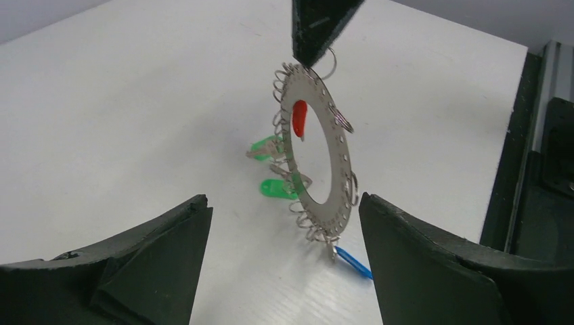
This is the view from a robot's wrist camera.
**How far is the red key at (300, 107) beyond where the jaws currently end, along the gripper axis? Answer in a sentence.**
The along-axis distance from the fingertips to the red key at (300, 107) works out to 96 millimeters.

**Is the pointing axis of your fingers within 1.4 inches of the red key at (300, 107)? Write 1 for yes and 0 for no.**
1

